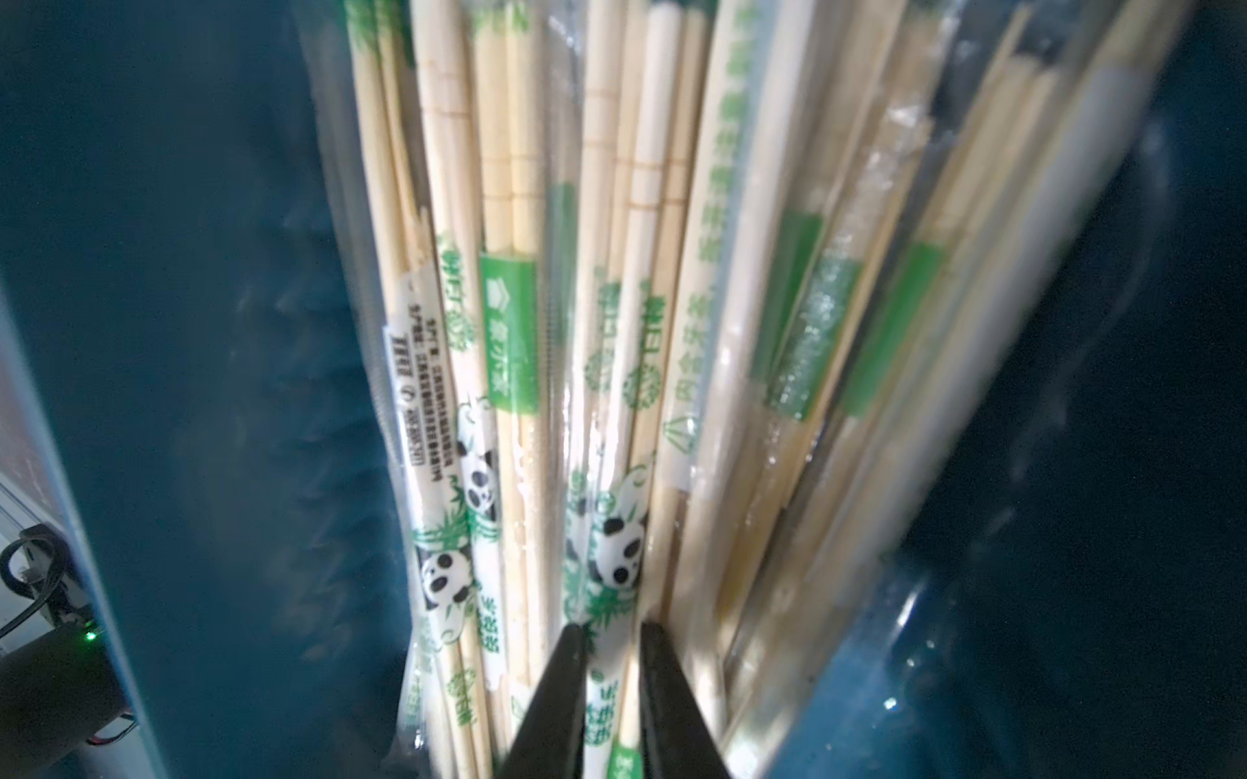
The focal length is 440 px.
the green label @ [508, 277] camera depth:
7 cm
